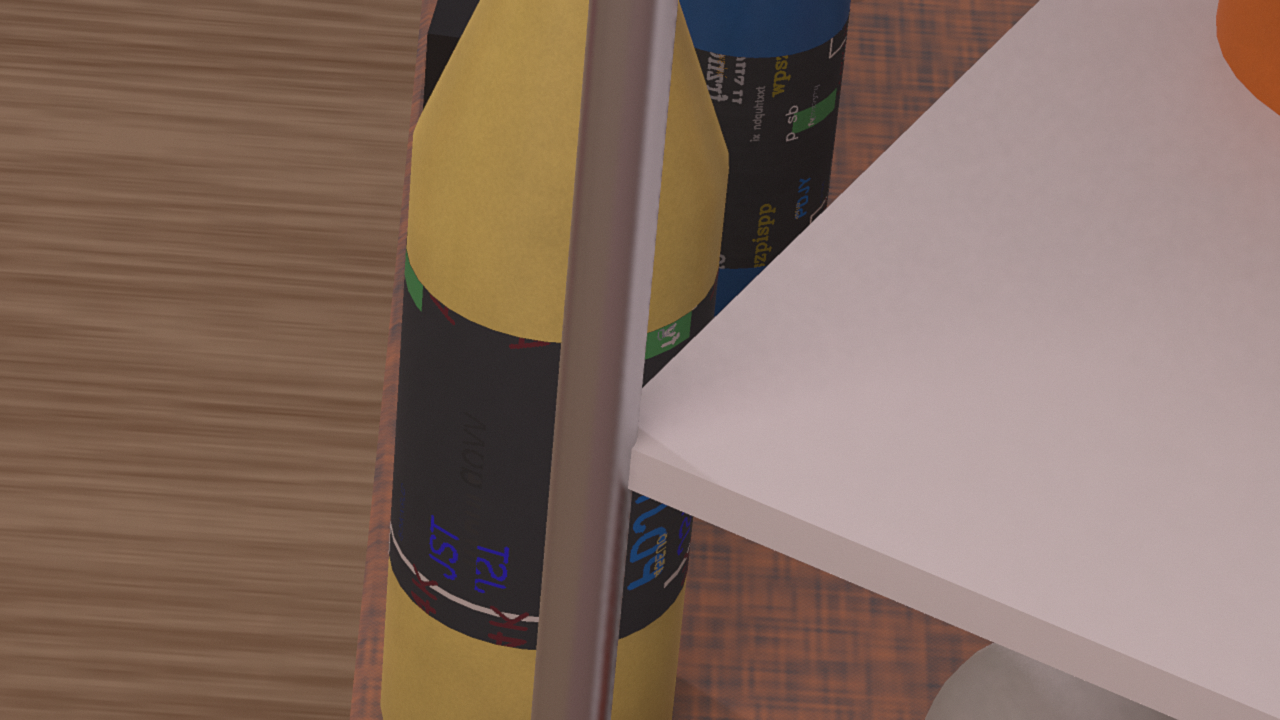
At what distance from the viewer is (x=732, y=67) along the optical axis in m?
1.09

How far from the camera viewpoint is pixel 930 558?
0.78 meters

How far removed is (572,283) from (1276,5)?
0.552 ft

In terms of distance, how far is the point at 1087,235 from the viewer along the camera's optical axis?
0.85 metres

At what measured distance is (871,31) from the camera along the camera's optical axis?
1.24 m

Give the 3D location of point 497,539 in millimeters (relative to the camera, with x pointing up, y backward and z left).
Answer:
(-35, -961, 27)

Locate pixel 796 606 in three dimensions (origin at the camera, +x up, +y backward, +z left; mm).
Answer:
(-52, -1056, -33)

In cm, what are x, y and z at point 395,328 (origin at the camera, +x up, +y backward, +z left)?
(0.7, -112.5, 5.5)

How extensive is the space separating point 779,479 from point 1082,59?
14.1cm

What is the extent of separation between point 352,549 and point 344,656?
0.232 feet

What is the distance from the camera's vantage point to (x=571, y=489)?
799 mm

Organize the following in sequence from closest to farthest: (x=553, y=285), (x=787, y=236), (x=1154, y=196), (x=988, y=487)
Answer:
(x=988, y=487)
(x=1154, y=196)
(x=553, y=285)
(x=787, y=236)

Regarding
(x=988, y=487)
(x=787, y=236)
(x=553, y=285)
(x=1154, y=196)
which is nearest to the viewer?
(x=988, y=487)

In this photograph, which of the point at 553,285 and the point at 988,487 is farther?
the point at 553,285

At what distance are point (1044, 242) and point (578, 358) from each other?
0.11 meters

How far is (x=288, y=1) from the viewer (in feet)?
8.08

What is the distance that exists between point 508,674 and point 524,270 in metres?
0.10

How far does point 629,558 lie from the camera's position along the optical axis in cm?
96.8

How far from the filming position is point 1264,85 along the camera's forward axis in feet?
2.92

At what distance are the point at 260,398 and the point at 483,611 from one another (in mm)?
1238

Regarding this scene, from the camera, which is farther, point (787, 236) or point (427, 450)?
point (787, 236)

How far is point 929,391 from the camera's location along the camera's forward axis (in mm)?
815
